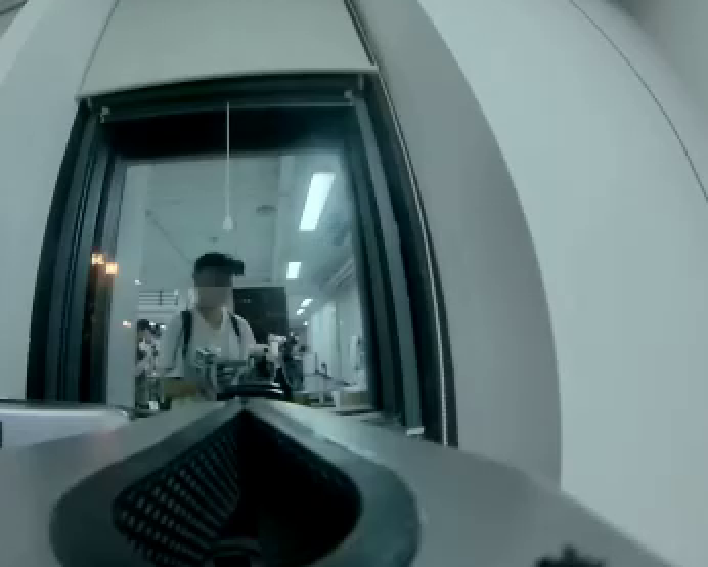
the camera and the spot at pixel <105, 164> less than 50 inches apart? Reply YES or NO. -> YES
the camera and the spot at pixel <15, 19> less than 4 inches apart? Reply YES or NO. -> NO
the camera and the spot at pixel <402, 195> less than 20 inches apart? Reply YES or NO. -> NO
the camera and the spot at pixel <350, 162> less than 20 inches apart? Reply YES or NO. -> NO
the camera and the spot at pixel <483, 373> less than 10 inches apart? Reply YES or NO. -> NO
